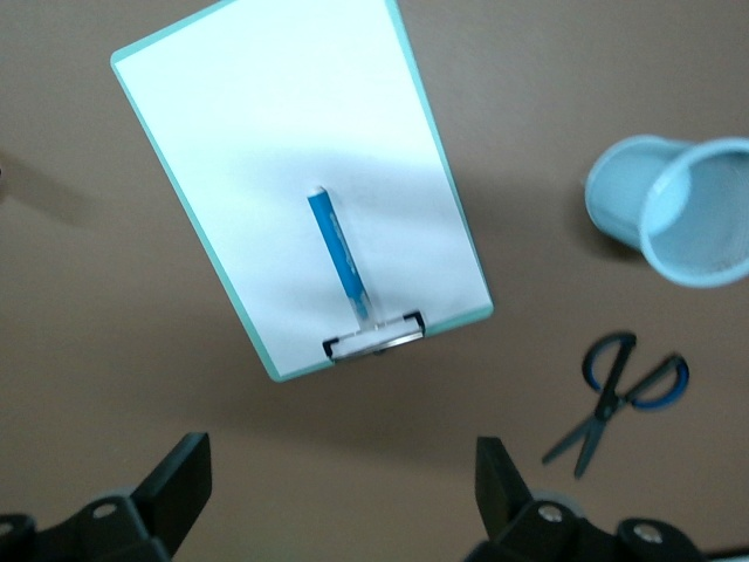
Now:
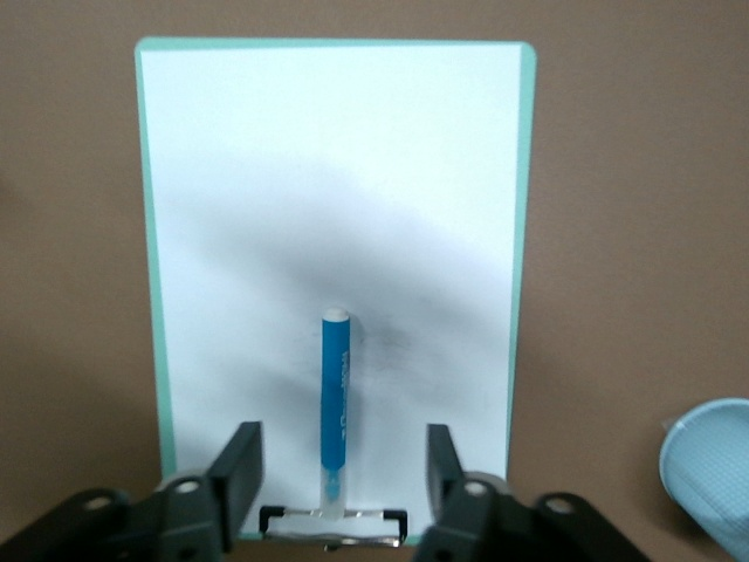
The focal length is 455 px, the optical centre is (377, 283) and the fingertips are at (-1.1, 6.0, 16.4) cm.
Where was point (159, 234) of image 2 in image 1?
[183, 186]
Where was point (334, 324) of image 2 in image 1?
[316, 198]
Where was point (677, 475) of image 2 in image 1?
[600, 214]
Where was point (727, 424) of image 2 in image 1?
[623, 164]
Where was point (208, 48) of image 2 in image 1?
[156, 41]
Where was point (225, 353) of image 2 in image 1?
[257, 248]
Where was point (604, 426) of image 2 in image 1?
[537, 199]
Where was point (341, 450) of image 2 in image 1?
[356, 280]
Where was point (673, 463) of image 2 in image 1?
[595, 206]
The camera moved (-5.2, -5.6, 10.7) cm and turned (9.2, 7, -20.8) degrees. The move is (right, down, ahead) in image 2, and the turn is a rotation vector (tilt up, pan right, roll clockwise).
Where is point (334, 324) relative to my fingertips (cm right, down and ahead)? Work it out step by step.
Match in image 1: (316, 198)
Lens distortion: small
Corrected for the turn = (316, 198) rotated by (-9.2, -7, 20.8) degrees = (283, 244)
Shift in y = 244 - 324 = -80 px
Pixels from centre = 244 - 283 = -39 px
Depth = (focal length × move down - pixels from centre × move ahead) / shift = (455 × (-5.6) - (-39) × 10.7) / (-80) = (-2548 - (-417.3)) / (-80) = -2130.7 / (-80) = 26.6 cm
Right of the camera = (x - centre x) × depth / focal length = (334 - 377) × 26.6 / 455 = -2.5 cm
Down from the camera = (y - centre y) × depth / focal length = (324 - 283) × 26.6 / 455 = 2.4 cm
From the fingertips = (right, down, depth) - fingertips = (-2.5, 2.4, 26.6) - (-1.1, 6.0, 16.4) = (-1.4, -3.6, 10.2) cm
Would closing now pinch that exact spot? no
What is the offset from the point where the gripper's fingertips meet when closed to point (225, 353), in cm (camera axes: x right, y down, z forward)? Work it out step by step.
Match in image 1: (257, 248)
Lens distortion: small
Corrected for the turn = (257, 248) rotated by (-9.2, -7, 20.8) degrees = (205, 268)
Shift in y = 268 - 353 = -85 px
Pixels from centre = 268 - 283 = -15 px
Depth = (focal length × move down - pixels from centre × move ahead) / shift = (455 × (-5.6) - (-15) × 10.7) / (-85) = (-2548 - (-160.5)) / (-85) = -2387.5 / (-85) = 28.1 cm
Right of the camera = (x - centre x) × depth / focal length = (225 - 377) × 28.1 / 455 = -9.4 cm
Down from the camera = (y - centre y) × depth / focal length = (353 - 283) × 28.1 / 455 = 4.3 cm
From the fingertips = (right, down, depth) - fingertips = (-9.4, 4.3, 28.1) - (-1.1, 6.0, 16.4) = (-8.3, -1.7, 11.7) cm
Would closing now pinch that exact spot? no
